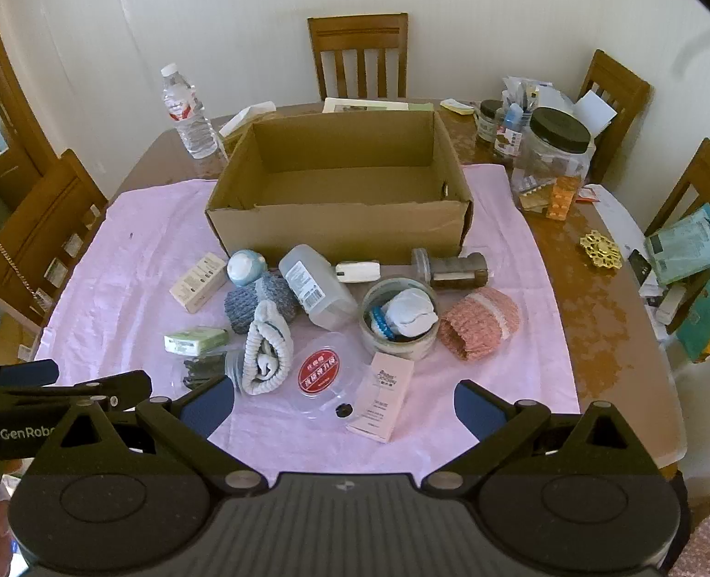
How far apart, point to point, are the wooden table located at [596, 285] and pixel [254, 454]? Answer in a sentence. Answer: As the crow flies, the wooden table located at [596, 285] to pixel [254, 454] is 467 millimetres.
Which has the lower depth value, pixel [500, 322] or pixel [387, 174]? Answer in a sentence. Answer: Out of pixel [500, 322] and pixel [387, 174], closest to the camera is pixel [500, 322].
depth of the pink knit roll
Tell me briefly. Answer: The depth of the pink knit roll is 326 millimetres.
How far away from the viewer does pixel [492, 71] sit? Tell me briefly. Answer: The camera's distance to pixel [492, 71] comes out to 1151 millimetres.
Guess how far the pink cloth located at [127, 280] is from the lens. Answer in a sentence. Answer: From the lens, the pink cloth located at [127, 280] is about 437 millimetres away.
